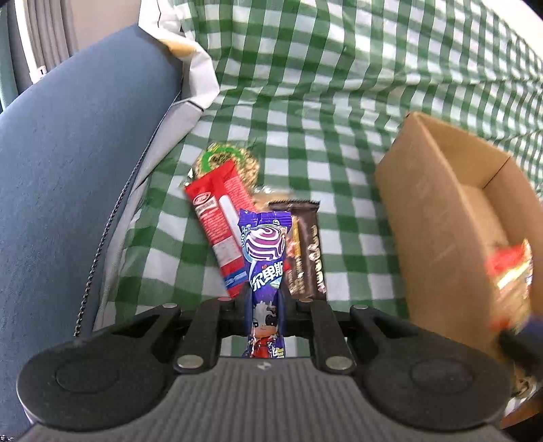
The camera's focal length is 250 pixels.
the surface at (x=179, y=193) / the surface at (x=310, y=198) distance: 167 mm
the surface at (x=125, y=200) / the surface at (x=472, y=317) distance: 379 mm
the surface at (x=418, y=380) / the surface at (x=222, y=217) distance: 232 mm
the surface at (x=310, y=198) or the surface at (x=125, y=200) farther away: The surface at (x=310, y=198)
